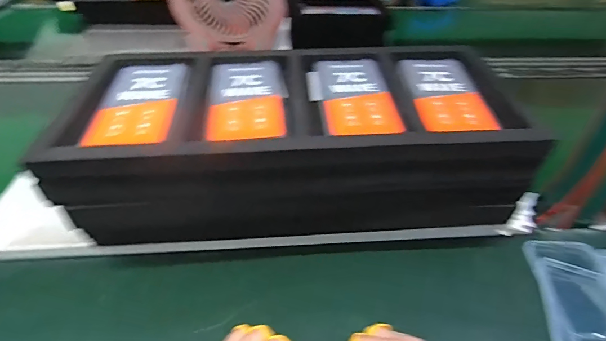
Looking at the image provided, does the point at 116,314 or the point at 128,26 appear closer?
the point at 116,314

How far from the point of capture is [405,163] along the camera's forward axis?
0.356 m

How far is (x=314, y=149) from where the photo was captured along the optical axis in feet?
1.113

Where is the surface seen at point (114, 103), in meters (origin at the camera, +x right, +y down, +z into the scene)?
(-0.201, -0.071, 0.408)

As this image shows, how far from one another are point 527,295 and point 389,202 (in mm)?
192

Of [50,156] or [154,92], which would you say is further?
[154,92]

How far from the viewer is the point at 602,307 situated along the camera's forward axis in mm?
406

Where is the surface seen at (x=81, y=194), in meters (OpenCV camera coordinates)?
(-0.210, 0.022, 0.364)

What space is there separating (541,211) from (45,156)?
55.7 centimetres

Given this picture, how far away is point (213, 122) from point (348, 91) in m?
0.156

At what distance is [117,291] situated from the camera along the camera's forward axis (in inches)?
16.95

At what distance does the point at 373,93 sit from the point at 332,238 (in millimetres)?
183

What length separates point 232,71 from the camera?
0.457 metres

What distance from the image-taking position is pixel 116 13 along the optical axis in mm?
1043

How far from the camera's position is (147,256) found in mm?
462

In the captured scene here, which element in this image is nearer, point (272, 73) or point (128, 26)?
point (272, 73)

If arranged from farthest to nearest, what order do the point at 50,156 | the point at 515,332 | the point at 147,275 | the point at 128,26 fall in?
the point at 128,26, the point at 147,275, the point at 515,332, the point at 50,156

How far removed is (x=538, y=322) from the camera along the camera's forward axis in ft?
1.247

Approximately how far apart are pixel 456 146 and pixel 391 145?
0.061 metres

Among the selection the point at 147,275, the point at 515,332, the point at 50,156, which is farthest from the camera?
the point at 147,275

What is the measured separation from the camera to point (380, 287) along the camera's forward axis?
438 mm

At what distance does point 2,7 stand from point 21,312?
1.161 meters

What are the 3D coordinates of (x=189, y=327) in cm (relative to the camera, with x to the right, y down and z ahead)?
(-12.0, 16.6, 40.0)
